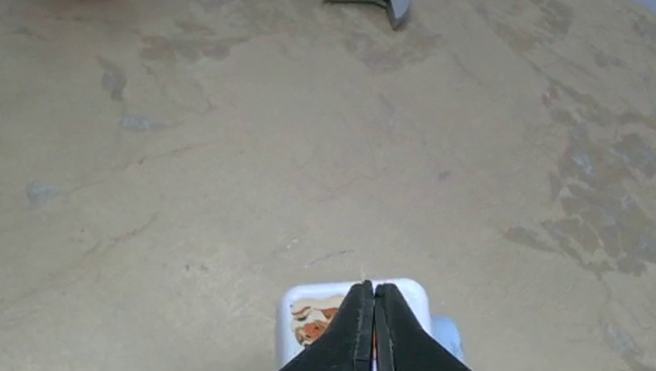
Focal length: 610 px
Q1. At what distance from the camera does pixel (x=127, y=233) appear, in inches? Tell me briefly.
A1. Pixel (x=127, y=233) appears at a camera distance of 13.0 inches.

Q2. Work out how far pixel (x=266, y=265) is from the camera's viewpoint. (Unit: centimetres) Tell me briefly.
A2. From the lens, pixel (x=266, y=265) is about 32.9 centimetres away.

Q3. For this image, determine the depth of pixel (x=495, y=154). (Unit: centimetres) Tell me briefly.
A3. Along the camera's viewing axis, pixel (x=495, y=154) is 40.5 centimetres out.

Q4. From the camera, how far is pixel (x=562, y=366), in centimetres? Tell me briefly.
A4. The camera is separated from pixel (x=562, y=366) by 31.5 centimetres.

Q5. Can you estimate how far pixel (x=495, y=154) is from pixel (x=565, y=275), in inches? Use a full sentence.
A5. The direct distance between pixel (x=565, y=275) and pixel (x=495, y=154) works out to 3.8 inches.

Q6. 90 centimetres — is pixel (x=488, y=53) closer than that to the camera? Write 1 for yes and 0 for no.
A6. 1

